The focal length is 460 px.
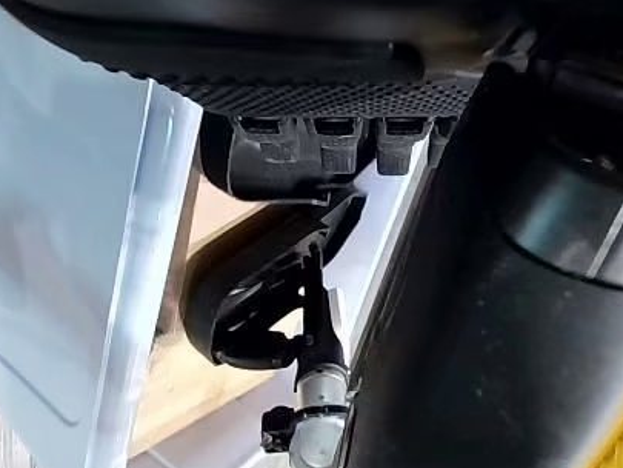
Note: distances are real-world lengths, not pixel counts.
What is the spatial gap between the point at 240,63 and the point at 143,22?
0.014 metres

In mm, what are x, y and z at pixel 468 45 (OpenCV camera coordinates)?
(20, -25, 57)

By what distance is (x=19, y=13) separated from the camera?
72 mm

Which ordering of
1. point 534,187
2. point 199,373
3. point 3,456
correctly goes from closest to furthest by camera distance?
point 534,187 < point 199,373 < point 3,456

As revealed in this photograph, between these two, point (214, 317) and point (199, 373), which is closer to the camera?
point (214, 317)

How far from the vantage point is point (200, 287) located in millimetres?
489

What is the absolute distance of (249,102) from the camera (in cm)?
9.5

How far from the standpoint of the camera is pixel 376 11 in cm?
5.5

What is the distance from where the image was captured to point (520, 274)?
0.201ft

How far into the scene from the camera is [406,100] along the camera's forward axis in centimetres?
9.5

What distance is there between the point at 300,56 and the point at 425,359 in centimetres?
5.0

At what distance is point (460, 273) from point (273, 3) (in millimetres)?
44

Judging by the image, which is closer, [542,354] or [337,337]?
[542,354]

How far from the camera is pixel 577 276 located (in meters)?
0.058

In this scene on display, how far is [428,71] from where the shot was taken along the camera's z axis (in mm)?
63

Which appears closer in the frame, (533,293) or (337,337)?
(533,293)

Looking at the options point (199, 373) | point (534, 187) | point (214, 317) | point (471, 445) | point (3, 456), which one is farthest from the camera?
point (3, 456)

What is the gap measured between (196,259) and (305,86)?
43.4cm

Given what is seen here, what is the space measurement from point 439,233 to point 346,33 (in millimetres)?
31

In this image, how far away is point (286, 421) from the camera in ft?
1.432

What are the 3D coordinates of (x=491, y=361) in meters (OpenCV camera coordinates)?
(0.027, 0.019, 0.069)

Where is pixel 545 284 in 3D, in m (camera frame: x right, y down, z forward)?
(0.032, 0.007, 0.060)
